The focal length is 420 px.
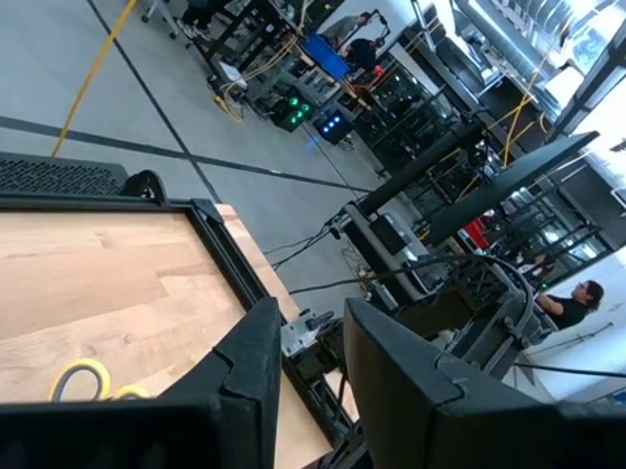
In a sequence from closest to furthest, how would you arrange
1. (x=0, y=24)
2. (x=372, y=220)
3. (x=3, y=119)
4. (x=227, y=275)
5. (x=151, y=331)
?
(x=151, y=331), (x=227, y=275), (x=372, y=220), (x=3, y=119), (x=0, y=24)

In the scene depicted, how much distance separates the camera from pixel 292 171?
4461 mm

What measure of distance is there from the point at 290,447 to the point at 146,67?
342.3 centimetres

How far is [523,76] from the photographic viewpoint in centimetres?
448.9

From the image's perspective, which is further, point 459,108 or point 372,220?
point 459,108

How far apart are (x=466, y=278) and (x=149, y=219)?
497 mm

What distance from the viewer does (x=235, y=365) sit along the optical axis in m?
0.068

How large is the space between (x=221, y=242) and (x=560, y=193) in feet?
15.348

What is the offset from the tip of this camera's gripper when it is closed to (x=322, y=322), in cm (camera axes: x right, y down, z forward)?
(1.7, 14.8, 70.0)

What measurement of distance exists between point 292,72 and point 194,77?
1.155 m

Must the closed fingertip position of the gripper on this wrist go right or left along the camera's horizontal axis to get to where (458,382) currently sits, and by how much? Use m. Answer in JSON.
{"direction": "right", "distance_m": 0.022}

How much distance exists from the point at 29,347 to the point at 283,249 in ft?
8.909

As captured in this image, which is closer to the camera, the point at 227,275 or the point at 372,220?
the point at 227,275

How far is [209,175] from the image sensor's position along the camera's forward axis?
2949 mm

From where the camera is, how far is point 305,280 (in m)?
2.985

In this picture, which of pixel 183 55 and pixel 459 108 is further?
pixel 459 108

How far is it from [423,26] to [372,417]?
5288 mm

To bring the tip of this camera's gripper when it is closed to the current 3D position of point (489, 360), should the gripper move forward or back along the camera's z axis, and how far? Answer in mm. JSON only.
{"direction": "forward", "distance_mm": 288}

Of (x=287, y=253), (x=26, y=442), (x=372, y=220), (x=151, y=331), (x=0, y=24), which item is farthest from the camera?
(x=287, y=253)

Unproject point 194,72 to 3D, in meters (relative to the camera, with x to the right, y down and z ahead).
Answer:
(-1.181, -1.619, 4.122)

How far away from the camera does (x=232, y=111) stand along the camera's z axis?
4260 mm

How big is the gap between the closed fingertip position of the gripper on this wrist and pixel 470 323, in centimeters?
36.6

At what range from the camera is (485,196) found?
1134mm

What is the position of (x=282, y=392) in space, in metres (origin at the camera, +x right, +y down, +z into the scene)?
(-0.051, 0.259, 0.684)

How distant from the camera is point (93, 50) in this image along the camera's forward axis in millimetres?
2810

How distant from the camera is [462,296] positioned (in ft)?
1.567

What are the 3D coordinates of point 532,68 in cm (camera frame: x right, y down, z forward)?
(217.5, -165.6, 440.2)
